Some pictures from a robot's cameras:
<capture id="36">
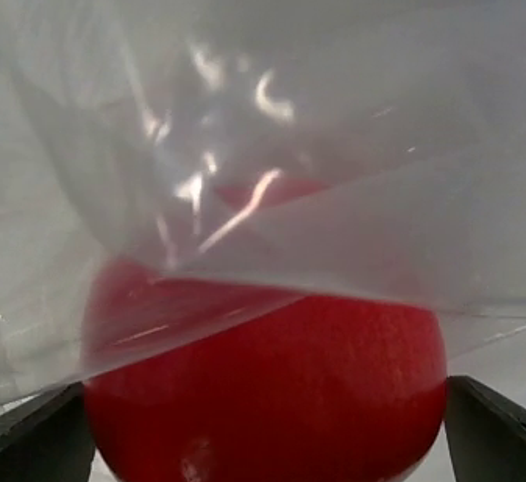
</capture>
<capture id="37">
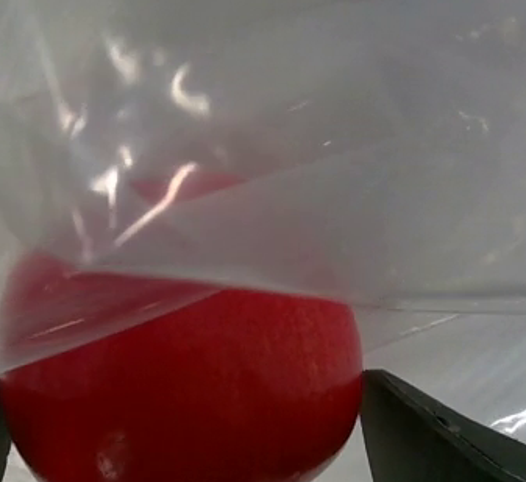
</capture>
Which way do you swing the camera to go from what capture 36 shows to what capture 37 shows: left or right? right
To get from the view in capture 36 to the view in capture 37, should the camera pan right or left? right
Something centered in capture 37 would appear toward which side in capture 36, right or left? right
